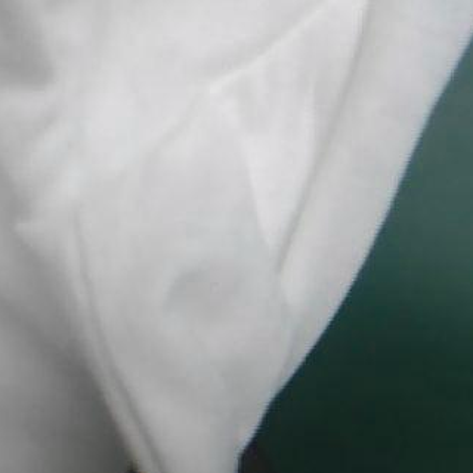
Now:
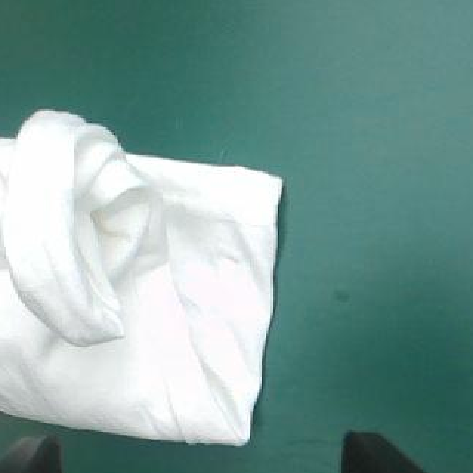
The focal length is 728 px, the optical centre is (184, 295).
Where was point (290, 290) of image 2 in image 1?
out of view
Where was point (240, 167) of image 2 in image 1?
out of view
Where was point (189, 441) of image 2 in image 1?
out of view
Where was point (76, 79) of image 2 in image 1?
out of view
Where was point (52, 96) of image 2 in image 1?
out of view
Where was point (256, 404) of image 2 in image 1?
out of view
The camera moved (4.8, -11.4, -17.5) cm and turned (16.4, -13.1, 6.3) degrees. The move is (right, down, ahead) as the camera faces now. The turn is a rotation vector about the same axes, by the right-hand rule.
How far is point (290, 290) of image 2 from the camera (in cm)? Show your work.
Match in image 1: out of view, so can't triangulate
Depth by eye ≈ 26.2 cm
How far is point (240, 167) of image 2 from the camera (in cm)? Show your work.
Match in image 1: out of view, so can't triangulate
Depth by eye ≈ 26.3 cm
